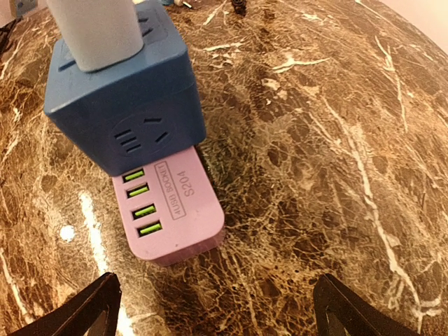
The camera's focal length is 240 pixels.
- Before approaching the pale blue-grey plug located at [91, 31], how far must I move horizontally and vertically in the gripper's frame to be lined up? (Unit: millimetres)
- 41 millimetres to the left / 100 millimetres up
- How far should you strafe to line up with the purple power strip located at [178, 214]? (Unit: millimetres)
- 19 millimetres to the left
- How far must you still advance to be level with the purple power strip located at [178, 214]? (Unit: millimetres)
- 30 millimetres
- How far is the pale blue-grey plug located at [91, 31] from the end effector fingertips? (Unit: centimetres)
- 10.9 centimetres
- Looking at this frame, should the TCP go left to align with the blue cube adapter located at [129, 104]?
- yes
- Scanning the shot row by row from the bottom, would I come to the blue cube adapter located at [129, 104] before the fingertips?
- no
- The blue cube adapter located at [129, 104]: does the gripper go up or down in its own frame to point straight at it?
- up
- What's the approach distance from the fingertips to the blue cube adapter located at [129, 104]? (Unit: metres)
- 0.024 metres
